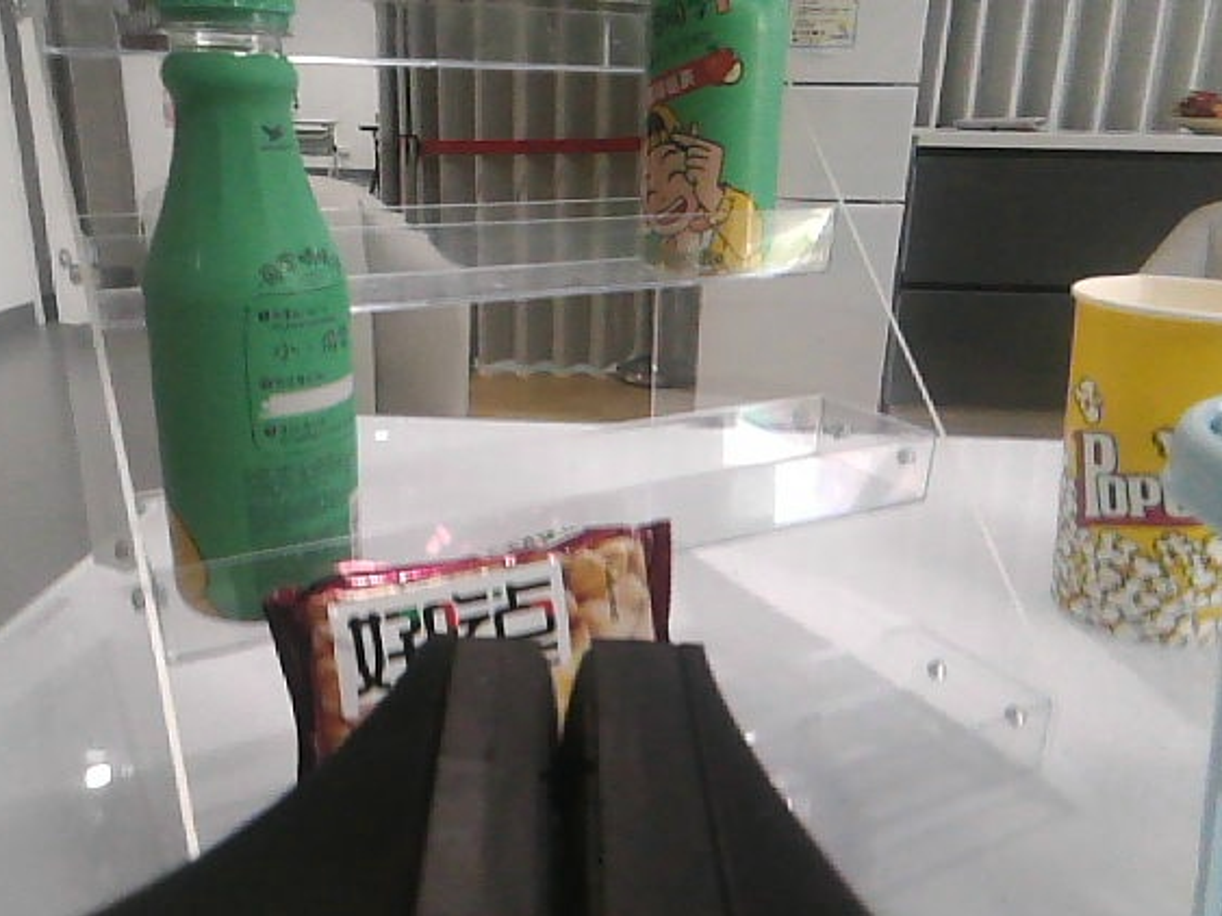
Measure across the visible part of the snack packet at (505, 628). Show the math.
True size: about 13.6 cm
Edge pixels: (286, 677), (669, 593)
Size in the image = sqrt((669 - 286)^2 + (677 - 593)^2) = 392 px
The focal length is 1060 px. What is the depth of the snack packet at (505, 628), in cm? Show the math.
Distance = focal length * true size / size in the image = 1060 * 13.6 / 392 = 36.8 cm
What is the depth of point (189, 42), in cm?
31.9
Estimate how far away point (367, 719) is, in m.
0.096
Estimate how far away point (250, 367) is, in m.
0.336
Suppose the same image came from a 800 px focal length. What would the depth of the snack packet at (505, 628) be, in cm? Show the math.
Distance = focal length * true size / size in the image = 800 * 13.6 / 392 = 27.8 cm
